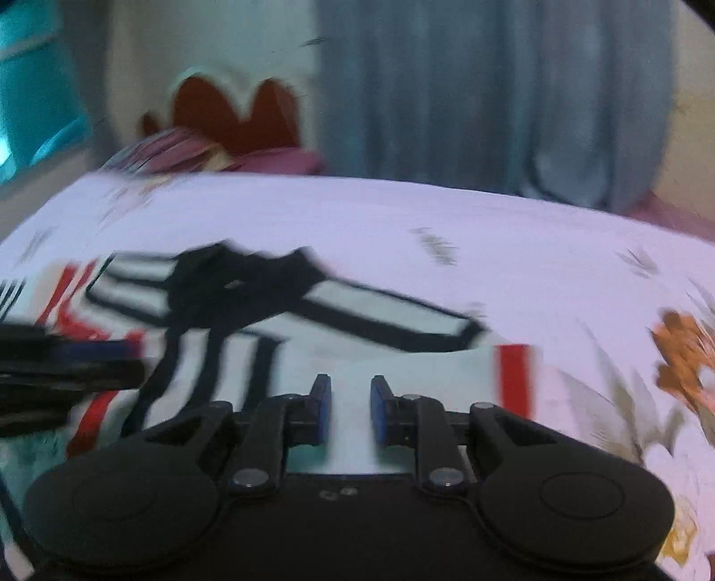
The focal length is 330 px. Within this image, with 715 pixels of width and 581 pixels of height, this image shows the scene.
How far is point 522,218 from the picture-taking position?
306mm

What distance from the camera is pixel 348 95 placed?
3.966 feet

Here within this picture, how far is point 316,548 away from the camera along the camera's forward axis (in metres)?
0.041

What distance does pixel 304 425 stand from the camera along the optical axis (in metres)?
0.090

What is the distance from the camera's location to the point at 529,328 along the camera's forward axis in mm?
203

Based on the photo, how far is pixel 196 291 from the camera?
0.267 meters

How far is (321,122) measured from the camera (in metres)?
1.337

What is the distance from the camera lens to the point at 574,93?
797 millimetres

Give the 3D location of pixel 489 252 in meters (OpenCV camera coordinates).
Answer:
(0.120, -0.043, 0.268)

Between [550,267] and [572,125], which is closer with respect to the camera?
[550,267]

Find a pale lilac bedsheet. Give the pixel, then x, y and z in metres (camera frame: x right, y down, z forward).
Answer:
(447, 214), at (0.099, -0.090, 0.323)

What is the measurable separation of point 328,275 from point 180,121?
1990 millimetres

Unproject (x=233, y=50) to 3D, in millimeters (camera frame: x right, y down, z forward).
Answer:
(-594, -1279, 1247)

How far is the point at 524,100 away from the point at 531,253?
105.8 centimetres

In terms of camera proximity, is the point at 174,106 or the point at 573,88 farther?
the point at 174,106

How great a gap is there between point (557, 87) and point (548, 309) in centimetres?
113.8
